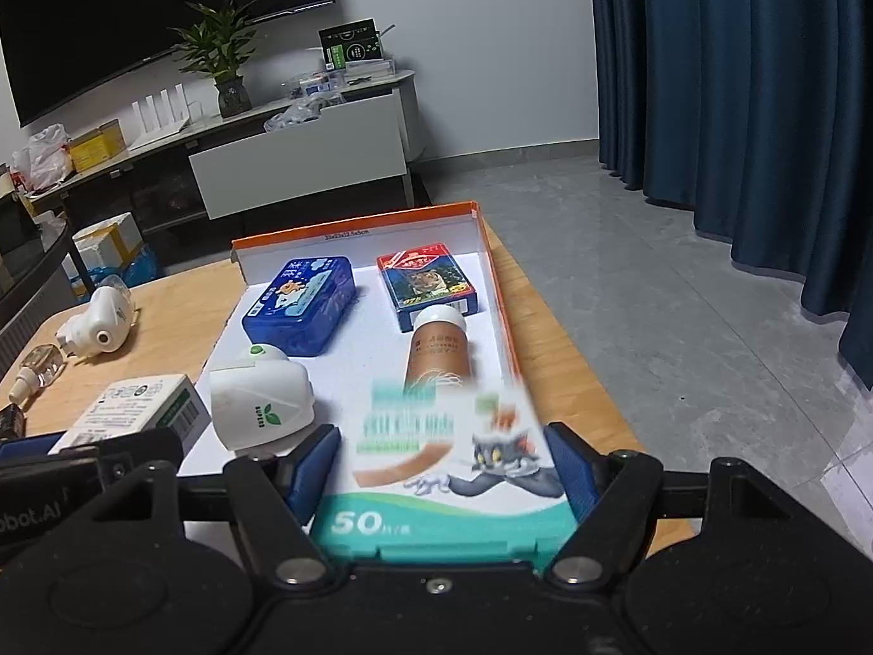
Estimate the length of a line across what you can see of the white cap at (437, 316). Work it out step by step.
Actual size ≈ 3.0 cm
Edges: (416, 316), (464, 318)
Size in the image = √((464 − 416)² + (318 − 316)²) = 48 px
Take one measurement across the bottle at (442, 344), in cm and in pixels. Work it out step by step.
Actual size ≈ 3.4 cm
Edges: (409, 347), (467, 342)
Size in the image = √((467 − 409)² + (347 − 342)²) = 58 px
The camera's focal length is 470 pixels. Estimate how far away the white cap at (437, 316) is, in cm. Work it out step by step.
Depth = focal length × actual size / size in the image = 470 × 3.0 / 48 = 29.4 cm
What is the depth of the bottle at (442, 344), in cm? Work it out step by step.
Depth = focal length × actual size / size in the image = 470 × 3.4 / 58 = 27.6 cm
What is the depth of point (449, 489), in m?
0.112
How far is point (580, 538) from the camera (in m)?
0.065
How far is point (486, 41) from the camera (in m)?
1.473
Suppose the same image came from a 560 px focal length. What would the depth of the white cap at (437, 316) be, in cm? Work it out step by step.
Depth = focal length × actual size / size in the image = 560 × 3.0 / 48 = 35.0 cm
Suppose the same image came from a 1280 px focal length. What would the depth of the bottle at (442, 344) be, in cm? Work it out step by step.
Depth = focal length × actual size / size in the image = 1280 × 3.4 / 58 = 75.0 cm
